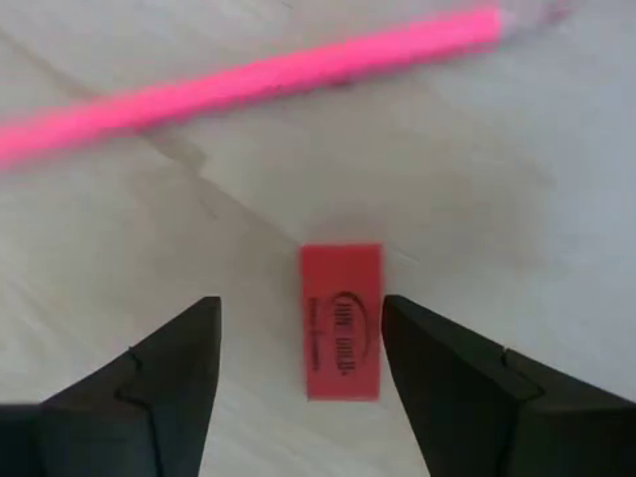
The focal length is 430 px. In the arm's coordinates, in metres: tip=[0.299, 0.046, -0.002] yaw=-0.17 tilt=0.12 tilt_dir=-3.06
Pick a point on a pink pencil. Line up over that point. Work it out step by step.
Pink pencil: pixel (180, 92)
Where the gripper would land: (304, 307)
Offset right in the image ≈ -0.032 m
Offset up in the image ≈ 0.054 m
Image right, in the arm's axes = (cos(yaw), sin(yaw)) = (cos(-0.17), sin(-0.17)) = (0.986, -0.169)
Image up, in the arm's axes = (-sin(yaw), cos(yaw)) = (0.169, 0.986)
Move = offset right × image right + offset up × image up = -0.032 × (0.986, -0.169) + 0.054 × (0.169, 0.986) = (-0.022, 0.059) m
Target = tip + move = (0.299, 0.046) + (-0.022, 0.059) = (0.277, 0.105) m
Distance to move = √((-0.022)² + 0.059²) = 0.063 m
Lined up before the move (within 0.02 m)? 0.063 ≥ 0.02, so no
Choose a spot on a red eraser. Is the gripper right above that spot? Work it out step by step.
Red eraser: pixel (341, 322)
Where the gripper would land: (304, 307)
Offset right in the image ≈ 0.010 m
Offset up in the image ≈ -0.003 m
Image right, in the arm's axes = (cos(yaw), sin(yaw)) = (cos(-0.17), sin(-0.17)) = (0.986, -0.169)
Image up, in the arm's axes = (-sin(yaw), cos(yaw)) = (0.169, 0.986)
Move = offset right × image right + offset up × image up = 0.010 × (0.986, -0.169) + (-0.003) × (0.169, 0.986) = (0.009, -0.005) m
Target = tip + move = (0.299, 0.046) + (0.009, -0.005) = (0.308, 0.041) m
Distance to move = √(0.009² + (-0.005)²) = 0.010 m
Lined up (within 0.02 m)? 0.010 < 0.02, so yes
